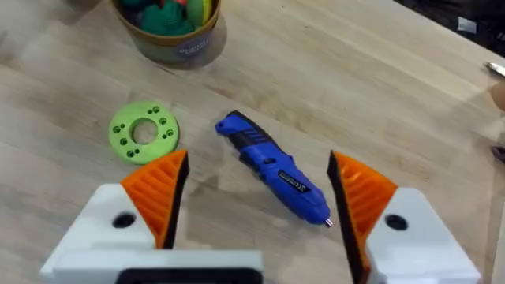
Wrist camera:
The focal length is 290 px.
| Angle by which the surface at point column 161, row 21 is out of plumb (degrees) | 53° |
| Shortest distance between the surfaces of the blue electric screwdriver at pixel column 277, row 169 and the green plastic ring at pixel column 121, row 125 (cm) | 5.1 centimeters |
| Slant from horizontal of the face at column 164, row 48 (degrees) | 87° |
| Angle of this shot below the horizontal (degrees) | 77° |
